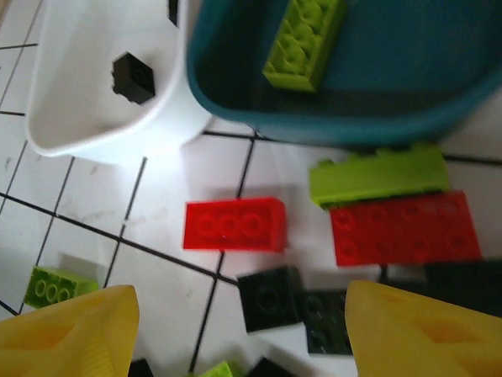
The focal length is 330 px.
In the left-right direction, the long green brick at (387, 174) is displaced from the claw by 2.9 inches right.
For the fingertips to be even with the long green brick at (387, 174), the arm must advance 3.0 inches.
According to the wrist camera, the long green brick at (387, 174) sits relative to the claw's center line at 0.1 inches up.
